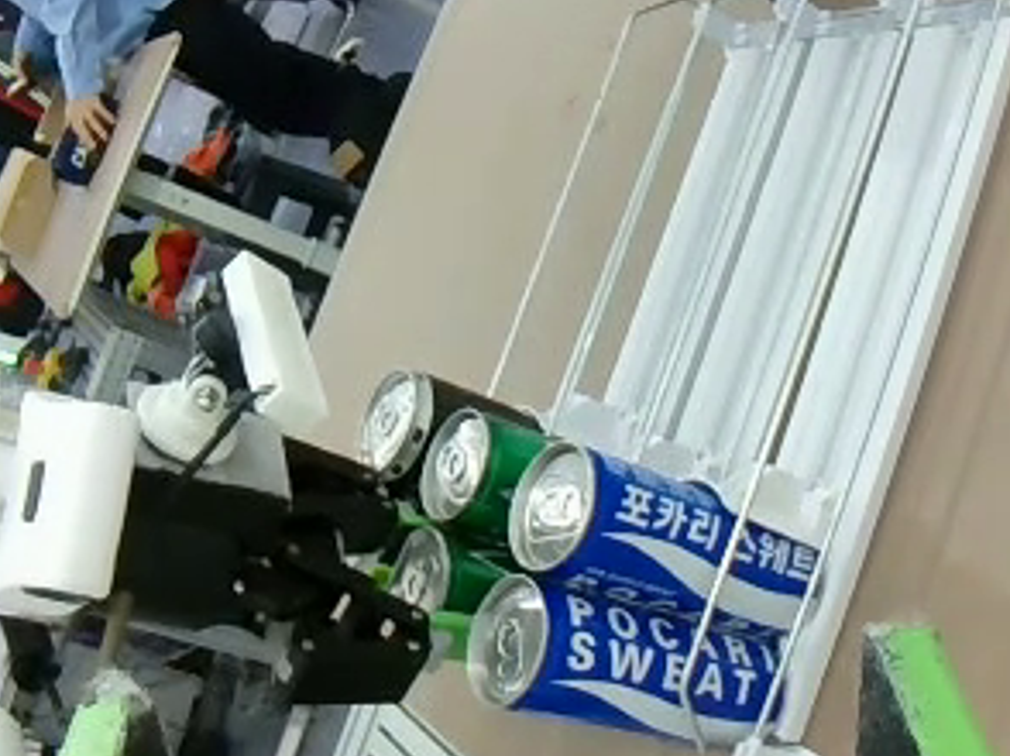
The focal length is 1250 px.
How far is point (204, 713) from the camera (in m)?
3.23
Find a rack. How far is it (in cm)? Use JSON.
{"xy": [757, 335], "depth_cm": 62.1}
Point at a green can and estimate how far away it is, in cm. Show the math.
Location: (482, 455)
Edges: (452, 535), (498, 420)
Size in the image = √((498 - 452)² + (535 - 420)²) = 124 px
Real size ≈ 5.3 cm
Distance = focal length · real size / size in the image = 1250 · 5.3 / 124 = 53.4 cm
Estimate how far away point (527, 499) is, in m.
0.49
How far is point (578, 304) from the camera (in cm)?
77.7
